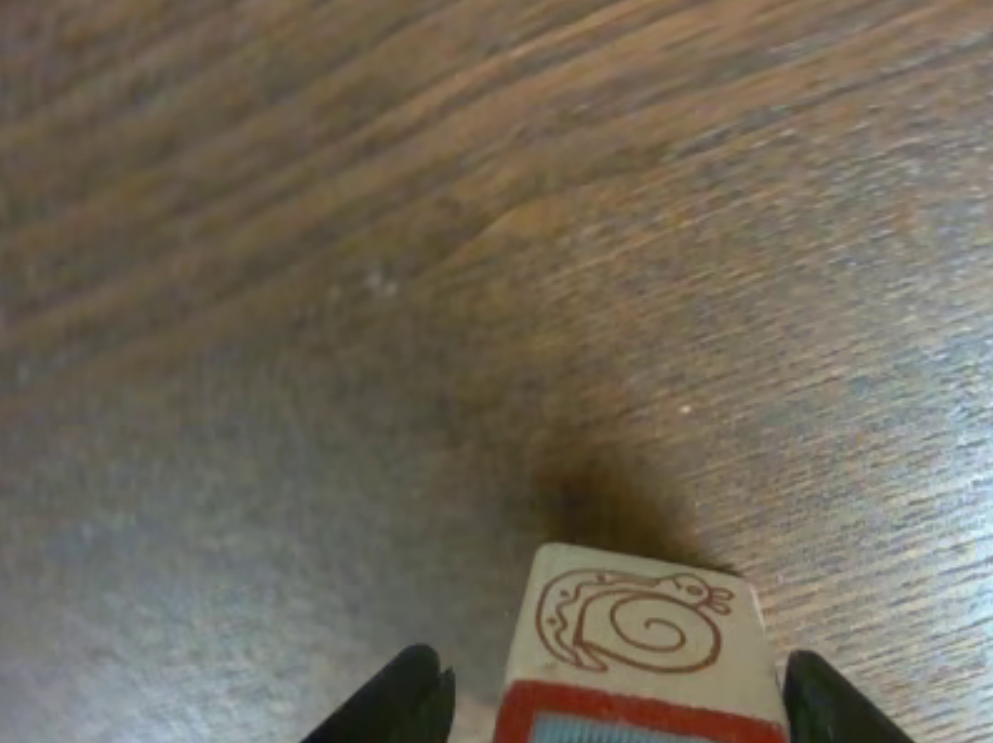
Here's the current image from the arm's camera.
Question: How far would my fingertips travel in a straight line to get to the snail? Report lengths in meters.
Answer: Around 0.008 m to the snail.

